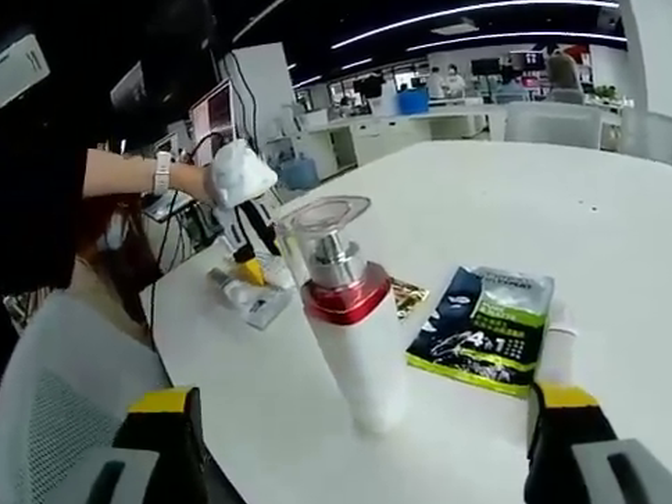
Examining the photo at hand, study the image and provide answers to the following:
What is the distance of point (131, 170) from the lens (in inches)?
12.00

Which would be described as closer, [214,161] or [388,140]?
[214,161]

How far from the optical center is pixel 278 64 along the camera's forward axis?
4.205 m

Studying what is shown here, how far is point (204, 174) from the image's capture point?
35.0cm

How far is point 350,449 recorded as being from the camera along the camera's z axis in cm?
17.9

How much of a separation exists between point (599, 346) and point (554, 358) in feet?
0.233

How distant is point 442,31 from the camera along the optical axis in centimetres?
417.7

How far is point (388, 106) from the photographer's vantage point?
9.030 feet

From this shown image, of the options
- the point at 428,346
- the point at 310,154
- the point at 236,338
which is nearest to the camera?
the point at 428,346

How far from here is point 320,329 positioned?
0.142m

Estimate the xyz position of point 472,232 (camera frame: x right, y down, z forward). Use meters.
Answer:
(0.199, -0.030, 0.396)

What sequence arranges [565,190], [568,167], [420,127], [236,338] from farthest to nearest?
[420,127] > [568,167] > [565,190] > [236,338]

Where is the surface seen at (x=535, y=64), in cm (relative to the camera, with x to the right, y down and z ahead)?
(302.8, -301.8, 309.4)

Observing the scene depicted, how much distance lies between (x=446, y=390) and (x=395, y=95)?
3.052 m

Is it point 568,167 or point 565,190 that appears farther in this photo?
point 568,167

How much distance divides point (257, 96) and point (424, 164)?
4282 millimetres

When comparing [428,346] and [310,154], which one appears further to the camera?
[310,154]

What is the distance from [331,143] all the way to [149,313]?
3736 mm

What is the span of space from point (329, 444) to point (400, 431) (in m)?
0.054

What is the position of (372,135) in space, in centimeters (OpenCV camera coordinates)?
(36.3, -121.4, 285.8)

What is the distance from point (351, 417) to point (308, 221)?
160 millimetres

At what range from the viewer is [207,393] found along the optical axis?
0.853 ft

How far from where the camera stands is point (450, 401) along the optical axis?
0.622 ft
